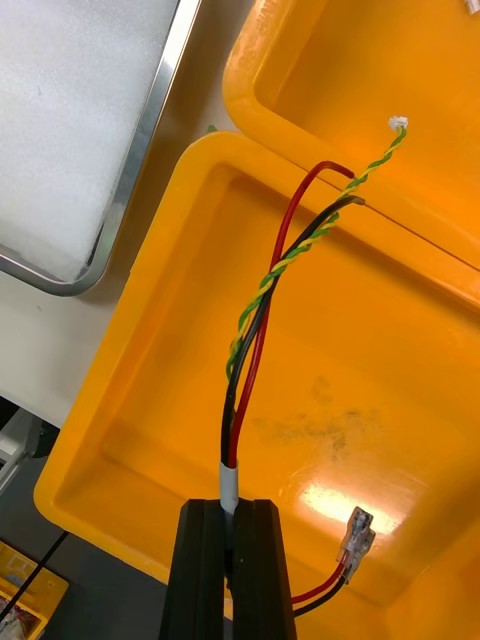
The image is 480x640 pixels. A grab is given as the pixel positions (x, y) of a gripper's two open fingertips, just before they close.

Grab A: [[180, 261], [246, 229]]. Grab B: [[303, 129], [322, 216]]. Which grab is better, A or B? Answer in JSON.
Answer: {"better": "B", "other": "misses"}

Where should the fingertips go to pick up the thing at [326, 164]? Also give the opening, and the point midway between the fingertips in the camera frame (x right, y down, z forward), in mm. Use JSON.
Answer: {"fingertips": [[312, 137], [329, 204]], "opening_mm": 30, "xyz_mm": [39, -65, 173]}

